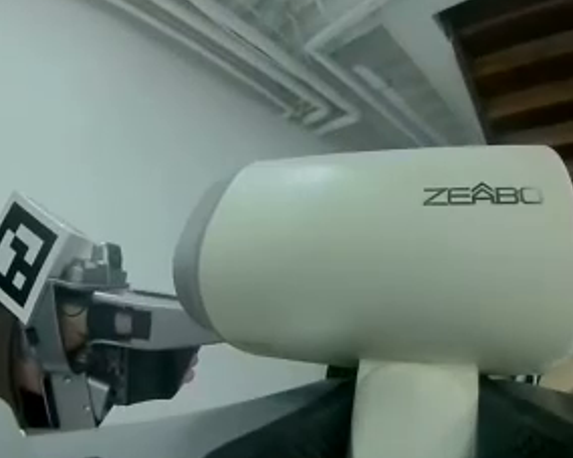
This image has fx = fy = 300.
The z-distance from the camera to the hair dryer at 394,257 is 0.069 m.
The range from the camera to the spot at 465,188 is 0.066 m.
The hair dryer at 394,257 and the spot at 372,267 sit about 0.006 m from each other.
